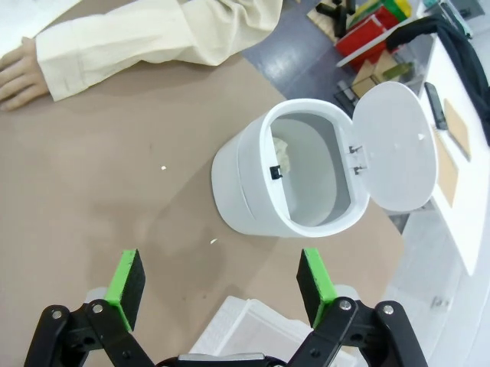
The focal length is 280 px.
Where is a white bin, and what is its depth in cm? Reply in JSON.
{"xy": [298, 172], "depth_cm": 36.8}
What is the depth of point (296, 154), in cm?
36.0
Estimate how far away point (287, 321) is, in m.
0.296
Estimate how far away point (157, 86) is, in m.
0.333
